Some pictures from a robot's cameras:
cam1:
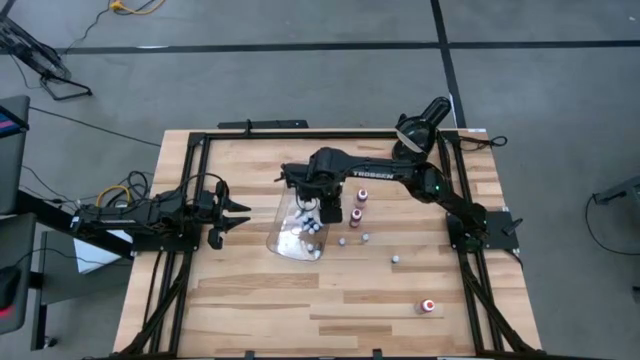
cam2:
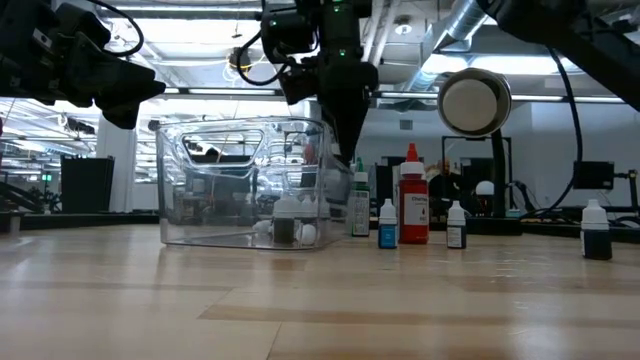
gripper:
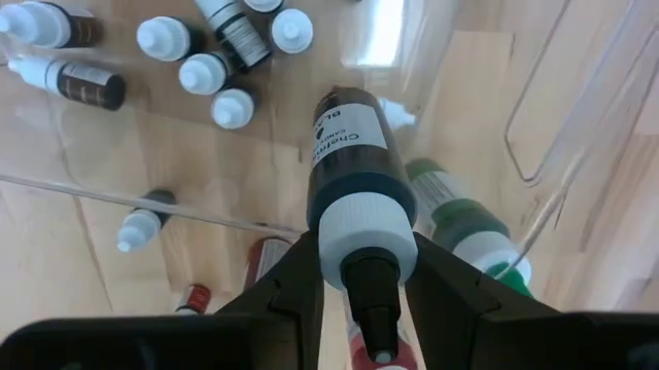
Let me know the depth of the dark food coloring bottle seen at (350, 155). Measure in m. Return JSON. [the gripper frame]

{"estimate_m": 0.105}

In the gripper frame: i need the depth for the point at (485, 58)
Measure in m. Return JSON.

{"estimate_m": 0.190}

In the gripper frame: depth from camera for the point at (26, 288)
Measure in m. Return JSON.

{"estimate_m": 0.232}

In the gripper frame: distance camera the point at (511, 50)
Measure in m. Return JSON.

{"estimate_m": 0.189}

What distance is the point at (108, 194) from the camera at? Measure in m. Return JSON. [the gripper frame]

{"estimate_m": 0.208}

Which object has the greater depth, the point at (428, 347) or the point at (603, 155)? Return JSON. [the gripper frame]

{"estimate": "point at (603, 155)"}

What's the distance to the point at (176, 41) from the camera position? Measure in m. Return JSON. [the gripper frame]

{"estimate_m": 0.141}

